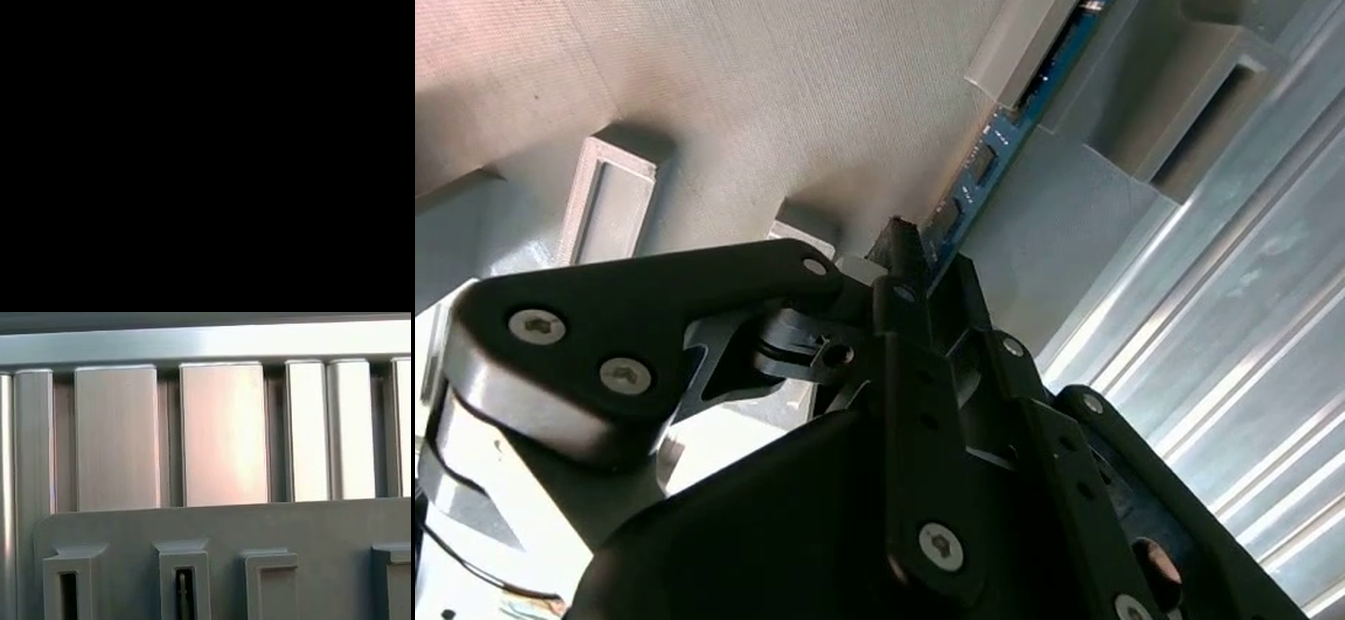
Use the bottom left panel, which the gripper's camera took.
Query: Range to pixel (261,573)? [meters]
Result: 0.156 m
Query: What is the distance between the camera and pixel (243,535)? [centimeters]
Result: 16.6 cm
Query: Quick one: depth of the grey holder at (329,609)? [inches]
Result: 6.6 in
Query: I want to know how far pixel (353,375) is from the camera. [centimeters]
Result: 18.4 cm
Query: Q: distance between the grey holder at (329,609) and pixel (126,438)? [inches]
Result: 3.7 in
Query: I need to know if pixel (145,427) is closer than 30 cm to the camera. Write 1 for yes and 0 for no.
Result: 1
